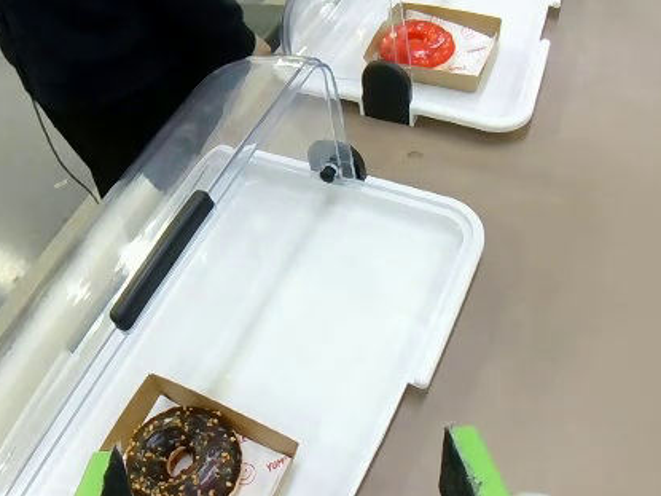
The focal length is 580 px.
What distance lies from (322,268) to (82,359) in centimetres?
26.6

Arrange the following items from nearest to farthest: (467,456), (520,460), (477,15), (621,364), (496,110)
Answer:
(467,456) → (520,460) → (621,364) → (496,110) → (477,15)

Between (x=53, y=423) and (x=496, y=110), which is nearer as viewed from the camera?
(x=53, y=423)

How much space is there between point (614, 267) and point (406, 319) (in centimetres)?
20.6

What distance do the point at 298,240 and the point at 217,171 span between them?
0.20 metres

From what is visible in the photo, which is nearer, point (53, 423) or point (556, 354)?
point (53, 423)

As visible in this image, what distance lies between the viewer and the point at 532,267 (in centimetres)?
50.4

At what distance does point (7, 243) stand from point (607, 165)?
1956mm

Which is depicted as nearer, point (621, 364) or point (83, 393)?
point (83, 393)

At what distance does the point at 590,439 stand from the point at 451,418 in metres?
0.12

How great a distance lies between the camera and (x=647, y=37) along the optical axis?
68.6 cm

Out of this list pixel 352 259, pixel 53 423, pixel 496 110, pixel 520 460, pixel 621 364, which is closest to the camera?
pixel 53 423

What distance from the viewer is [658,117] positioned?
0.60 metres

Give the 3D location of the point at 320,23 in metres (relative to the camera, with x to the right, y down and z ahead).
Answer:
(-0.007, -0.270, 0.658)

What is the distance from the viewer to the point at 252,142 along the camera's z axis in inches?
14.86

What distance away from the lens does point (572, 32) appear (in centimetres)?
69.9

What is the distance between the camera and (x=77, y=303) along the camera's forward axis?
32.0 centimetres

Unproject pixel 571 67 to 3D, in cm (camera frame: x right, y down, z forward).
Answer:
(30.4, -22.5, 65.7)

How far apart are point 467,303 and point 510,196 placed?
0.13m

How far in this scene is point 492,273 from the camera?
1.661 ft

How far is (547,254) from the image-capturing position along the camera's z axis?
1.675 ft

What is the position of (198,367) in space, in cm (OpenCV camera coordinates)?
(-11.3, 10.3, 47.8)

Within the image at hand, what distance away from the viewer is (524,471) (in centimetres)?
40.3
